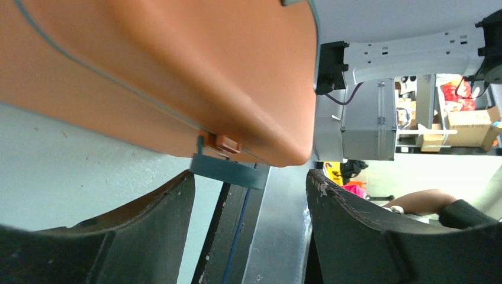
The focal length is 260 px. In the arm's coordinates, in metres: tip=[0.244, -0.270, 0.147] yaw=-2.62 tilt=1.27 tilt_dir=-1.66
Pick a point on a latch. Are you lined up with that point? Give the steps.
Latch: at (228, 144)
Going straight down, the gripper lands at: (250, 174)
Offset right in the image ≈ -0.011 m
Offset up in the image ≈ 0.018 m
Image right, in the arm's axes = (cos(yaw), sin(yaw)) = (cos(-2.62), sin(-2.62)) = (-0.867, -0.498)
Image up, in the arm's axes = (-sin(yaw), cos(yaw)) = (0.498, -0.867)
Move = offset right × image right + offset up × image up = -0.011 × (-0.867, -0.498) + 0.018 × (0.498, -0.867) = (0.019, -0.010) m
Target = tip + move = (0.244, -0.270) + (0.019, -0.010) = (0.263, -0.280) m
Distance to move = √(0.019² + (-0.010)²) = 0.021 m
Lined up (within 0.02 m)? 0.021 ≥ 0.02, so no
